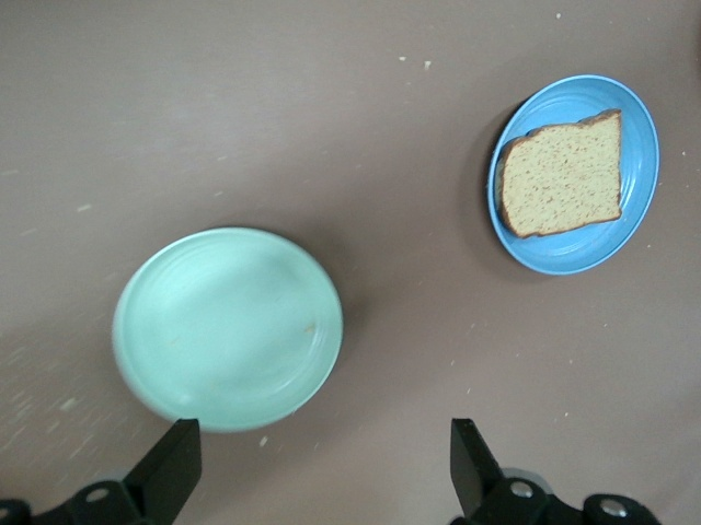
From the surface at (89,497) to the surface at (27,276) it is 34.0 centimetres.
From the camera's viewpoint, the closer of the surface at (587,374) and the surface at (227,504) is the surface at (227,504).
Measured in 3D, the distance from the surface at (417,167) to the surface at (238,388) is 28.3 centimetres.
